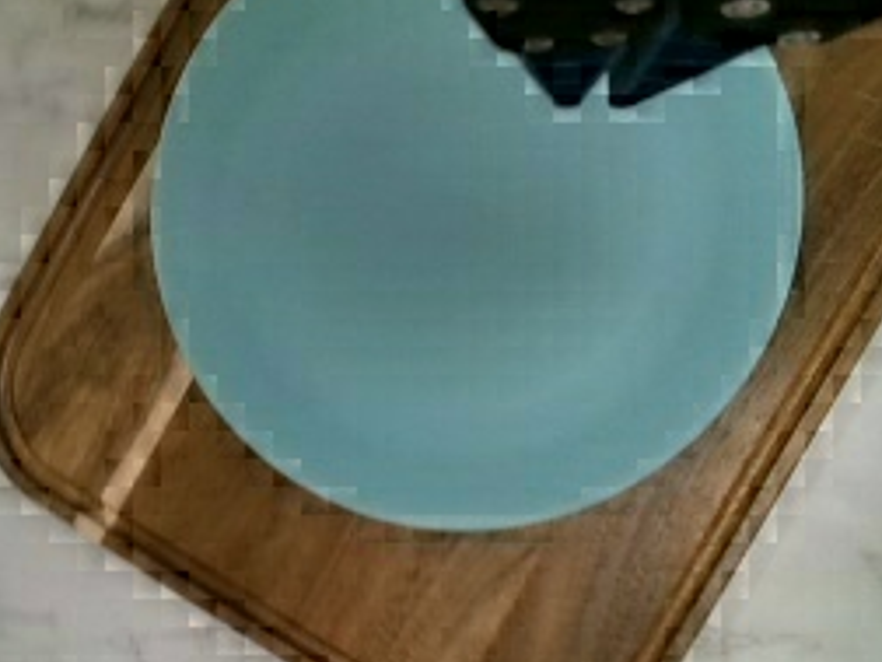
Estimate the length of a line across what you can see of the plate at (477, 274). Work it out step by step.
Real size ≈ 24.8 cm
Opposite edges: (158, 175), (767, 338)
Apparent size = sqrt((767 - 158)^2 + (338 - 175)^2) = 630 px
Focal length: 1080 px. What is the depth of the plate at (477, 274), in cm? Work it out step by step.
Distance from the camera = focal length * real size / apparent size = 1080 * 24.8 / 630 = 42.5 cm
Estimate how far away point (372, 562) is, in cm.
44.5
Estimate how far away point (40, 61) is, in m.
0.493
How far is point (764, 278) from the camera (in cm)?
40.5
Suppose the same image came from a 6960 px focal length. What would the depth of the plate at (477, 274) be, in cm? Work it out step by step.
Distance from the camera = focal length * real size / apparent size = 6960 * 24.8 / 630 = 274.0 cm
